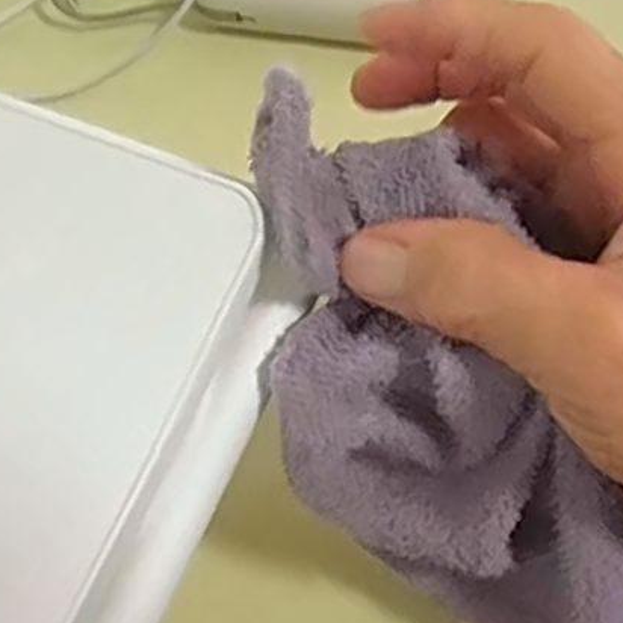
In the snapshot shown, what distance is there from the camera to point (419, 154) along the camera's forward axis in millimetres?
219

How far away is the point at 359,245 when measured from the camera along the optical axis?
0.213 metres

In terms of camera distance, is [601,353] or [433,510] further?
[433,510]

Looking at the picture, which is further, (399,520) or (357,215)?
(399,520)

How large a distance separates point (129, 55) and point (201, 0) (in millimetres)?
43

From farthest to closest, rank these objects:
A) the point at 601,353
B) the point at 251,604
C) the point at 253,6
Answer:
the point at 253,6 → the point at 251,604 → the point at 601,353

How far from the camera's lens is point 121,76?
0.427 metres

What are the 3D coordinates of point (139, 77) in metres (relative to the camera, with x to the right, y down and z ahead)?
(-0.077, -0.104, 0.427)

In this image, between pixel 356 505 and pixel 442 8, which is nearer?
pixel 442 8

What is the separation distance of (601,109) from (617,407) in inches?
2.41

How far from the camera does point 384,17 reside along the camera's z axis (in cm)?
21.1

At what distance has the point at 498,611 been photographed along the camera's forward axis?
0.896 feet

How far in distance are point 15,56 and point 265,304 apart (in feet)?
0.862

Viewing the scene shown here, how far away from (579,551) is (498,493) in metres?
0.024

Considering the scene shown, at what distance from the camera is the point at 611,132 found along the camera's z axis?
0.199 metres

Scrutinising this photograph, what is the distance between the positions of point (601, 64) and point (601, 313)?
0.052 metres

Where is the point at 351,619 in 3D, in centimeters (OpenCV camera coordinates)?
(1.3, 9.5, 30.6)

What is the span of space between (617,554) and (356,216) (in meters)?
0.102

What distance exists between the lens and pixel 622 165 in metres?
0.199

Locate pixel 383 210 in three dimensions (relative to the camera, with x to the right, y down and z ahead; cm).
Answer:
(1.7, -2.3, 22.2)

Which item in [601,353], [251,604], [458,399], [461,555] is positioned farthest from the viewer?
[251,604]

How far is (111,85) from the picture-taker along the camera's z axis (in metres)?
0.427

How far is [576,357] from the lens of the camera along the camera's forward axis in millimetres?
192
